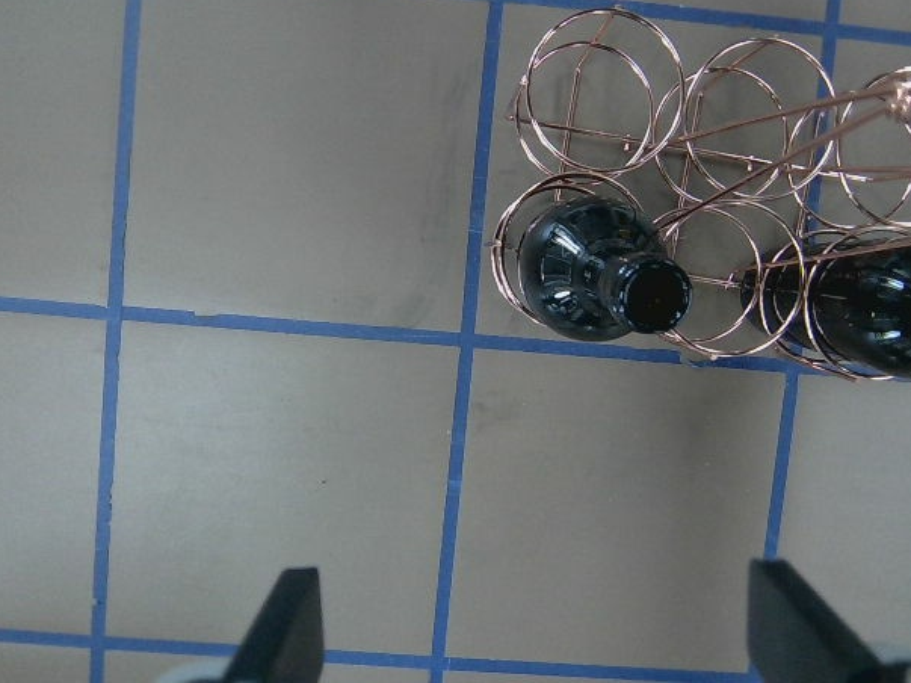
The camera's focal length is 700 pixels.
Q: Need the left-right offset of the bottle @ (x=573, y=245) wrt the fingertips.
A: Right 3.0 cm.
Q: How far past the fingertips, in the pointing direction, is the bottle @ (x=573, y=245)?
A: 16.8 cm.
